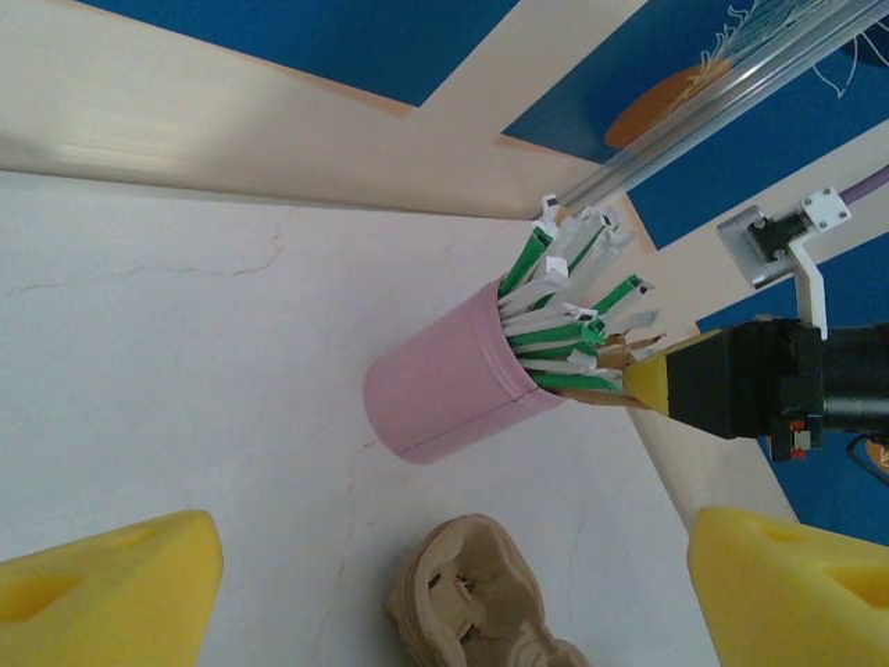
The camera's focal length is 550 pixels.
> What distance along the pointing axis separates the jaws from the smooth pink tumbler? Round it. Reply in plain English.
About 11 inches along the axis.
